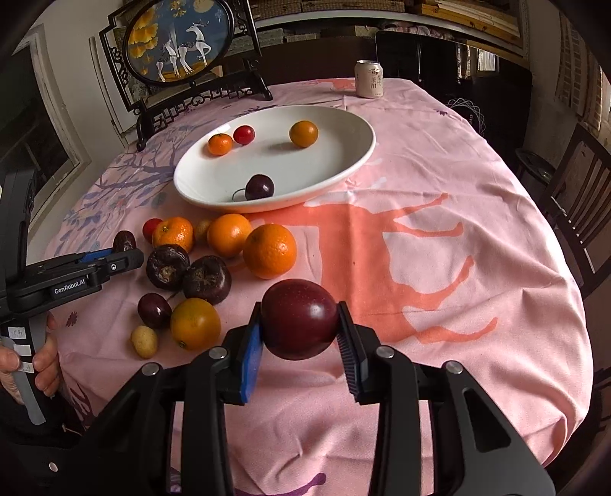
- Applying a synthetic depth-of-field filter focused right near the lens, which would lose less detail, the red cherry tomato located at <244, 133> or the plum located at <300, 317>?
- the plum
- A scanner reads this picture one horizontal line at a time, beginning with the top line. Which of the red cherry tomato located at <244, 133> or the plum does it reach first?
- the red cherry tomato
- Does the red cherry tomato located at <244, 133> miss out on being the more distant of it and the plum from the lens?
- no
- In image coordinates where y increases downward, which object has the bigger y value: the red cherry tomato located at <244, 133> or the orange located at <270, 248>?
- the orange
